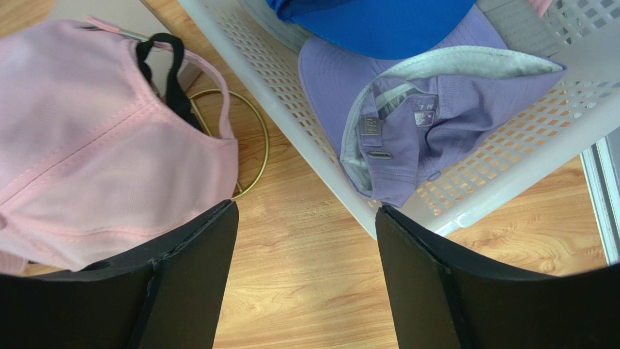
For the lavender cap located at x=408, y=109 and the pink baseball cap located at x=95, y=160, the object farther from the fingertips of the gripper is the lavender cap.
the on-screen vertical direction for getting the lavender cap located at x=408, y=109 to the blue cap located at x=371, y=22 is up
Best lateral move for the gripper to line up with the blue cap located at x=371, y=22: right.
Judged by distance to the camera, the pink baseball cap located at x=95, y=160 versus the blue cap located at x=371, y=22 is closer.
